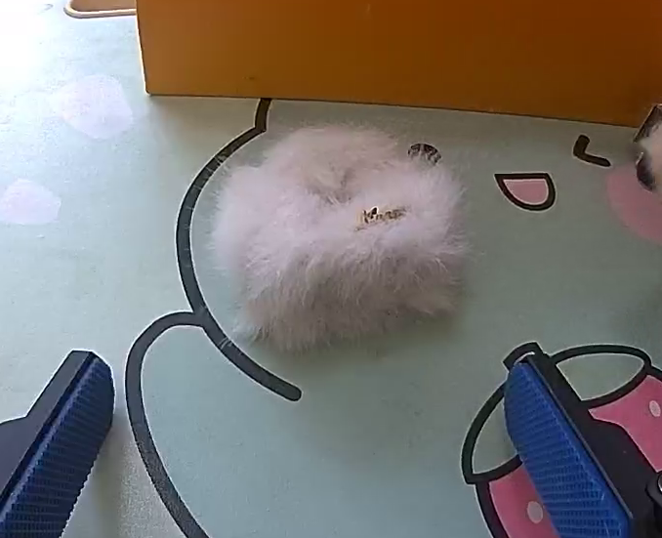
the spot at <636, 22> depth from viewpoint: 16 cm
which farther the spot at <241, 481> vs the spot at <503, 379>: the spot at <503, 379>
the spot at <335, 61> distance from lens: 17 cm
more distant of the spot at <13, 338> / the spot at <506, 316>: the spot at <506, 316>
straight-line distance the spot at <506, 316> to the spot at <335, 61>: 9 cm
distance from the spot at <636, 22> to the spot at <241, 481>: 17 cm
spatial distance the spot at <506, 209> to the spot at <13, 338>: 14 cm
